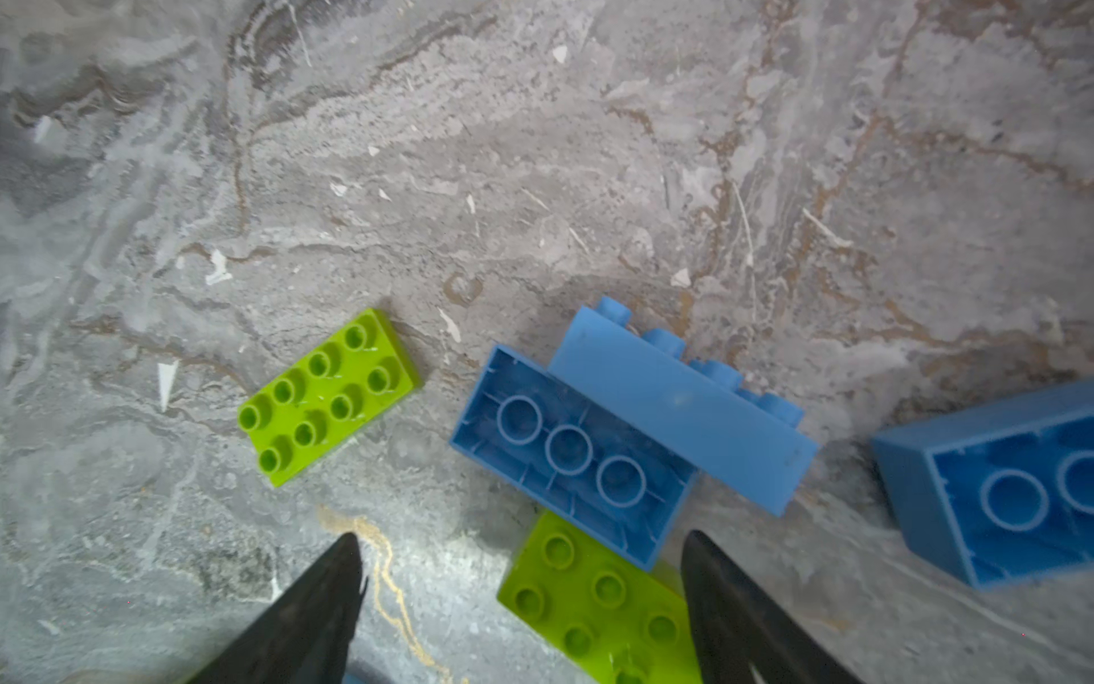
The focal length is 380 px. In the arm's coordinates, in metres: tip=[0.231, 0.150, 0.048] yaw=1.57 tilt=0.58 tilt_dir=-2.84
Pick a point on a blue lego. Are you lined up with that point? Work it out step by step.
Blue lego: at (533, 431)
Going straight down, the gripper lands at: (539, 525)
Gap right in the image ~ -0.001 m
Gap up in the image ~ 0.026 m
Image right, in the arm's axes = (cos(yaw), sin(yaw)) = (cos(1.57), sin(1.57)) = (0.001, 1.000)
Image up, in the arm's axes = (-sin(yaw), cos(yaw)) = (-1.000, 0.001)
Move = gap right * image right + gap up * image up = -0.001 * (0.001, 1.000) + 0.026 * (-1.000, 0.001) = (-0.026, -0.001) m
Target = tip + move = (0.231, 0.150) + (-0.026, -0.001) = (0.205, 0.149) m
Distance to move = sqrt((-0.026)**2 + (-0.001)**2) = 0.026 m
Lined up (within 0.02 m)? 0.026 >= 0.02, so no
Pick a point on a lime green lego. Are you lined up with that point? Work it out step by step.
Lime green lego: at (355, 374)
Going straight down, the gripper lands at: (539, 525)
Gap right in the image ~ -0.069 m
Gap up in the image ~ 0.041 m
Image right, in the arm's axes = (cos(yaw), sin(yaw)) = (cos(1.57), sin(1.57)) = (0.001, 1.000)
Image up, in the arm's axes = (-sin(yaw), cos(yaw)) = (-1.000, 0.001)
Move = gap right * image right + gap up * image up = -0.069 * (0.001, 1.000) + 0.041 * (-1.000, 0.001) = (-0.041, -0.069) m
Target = tip + move = (0.231, 0.150) + (-0.041, -0.069) = (0.190, 0.081) m
Distance to move = sqrt((-0.041)**2 + (-0.069)**2) = 0.080 m
Lined up (within 0.02 m)? 0.080 >= 0.02, so no
